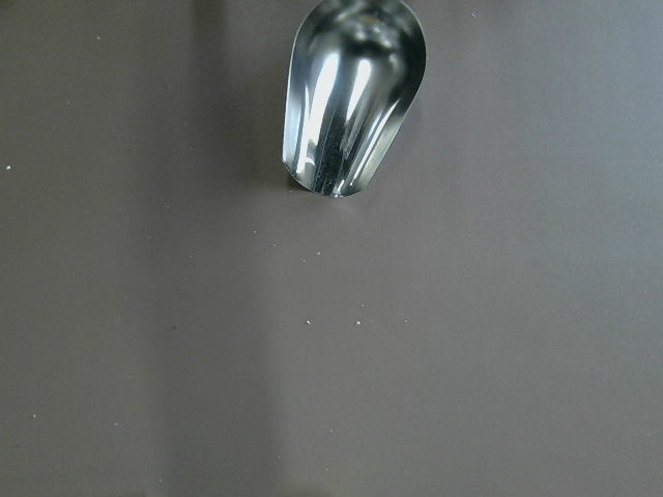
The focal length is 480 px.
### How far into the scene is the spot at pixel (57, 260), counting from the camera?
Approx. 14.9 inches.

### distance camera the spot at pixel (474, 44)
Approx. 15.0 inches.

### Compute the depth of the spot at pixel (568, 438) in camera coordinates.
Approx. 14.9 inches.

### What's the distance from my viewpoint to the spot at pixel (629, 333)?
Approx. 14.9 inches.

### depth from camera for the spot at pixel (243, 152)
Approx. 15.0 inches.

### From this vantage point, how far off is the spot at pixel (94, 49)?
Approx. 15.0 inches.

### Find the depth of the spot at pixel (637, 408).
Approx. 14.9 inches.

